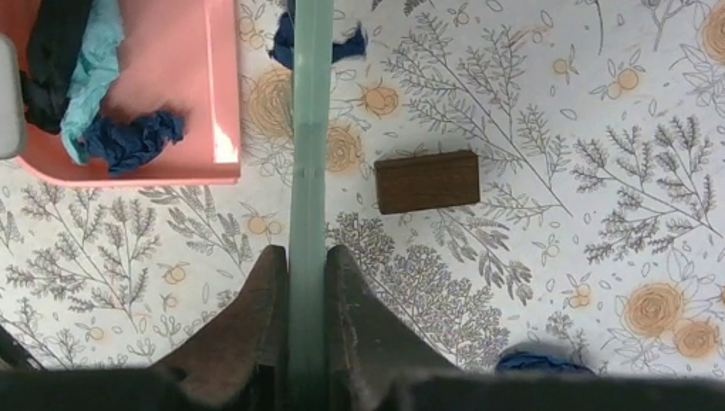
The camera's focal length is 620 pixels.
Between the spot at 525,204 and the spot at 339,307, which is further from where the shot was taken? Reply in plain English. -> Looking at the spot at 339,307 and the spot at 525,204, the one further back is the spot at 525,204.
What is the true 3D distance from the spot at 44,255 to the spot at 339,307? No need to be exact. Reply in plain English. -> The actual distance between the spot at 44,255 and the spot at 339,307 is close to 33 centimeters.
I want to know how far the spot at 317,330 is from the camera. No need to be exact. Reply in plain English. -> In camera coordinates, the spot at 317,330 has a depth of 11 centimeters.
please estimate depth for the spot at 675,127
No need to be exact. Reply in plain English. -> The spot at 675,127 appears at a camera distance of 39 centimeters.
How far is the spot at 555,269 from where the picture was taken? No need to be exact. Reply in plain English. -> The image puts the spot at 555,269 at a depth of 41 centimeters.
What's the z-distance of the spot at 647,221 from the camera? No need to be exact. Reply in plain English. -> The spot at 647,221 appears at a camera distance of 40 centimeters.
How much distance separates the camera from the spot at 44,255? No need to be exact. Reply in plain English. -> The depth of the spot at 44,255 is 37 centimeters.
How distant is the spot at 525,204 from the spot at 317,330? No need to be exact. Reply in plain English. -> In the real scene, the spot at 317,330 and the spot at 525,204 are separated by 31 centimeters, point to point.
